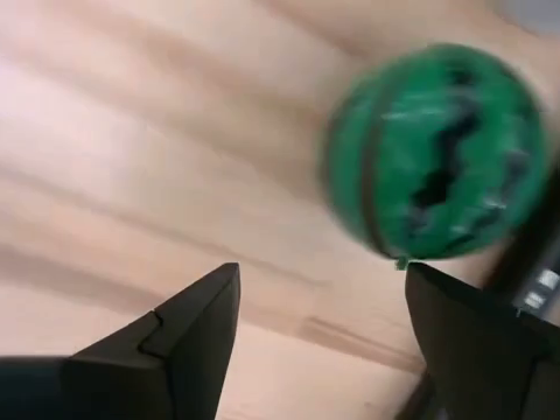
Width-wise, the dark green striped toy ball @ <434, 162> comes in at 0.06m.
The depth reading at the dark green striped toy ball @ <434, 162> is 0.09m.
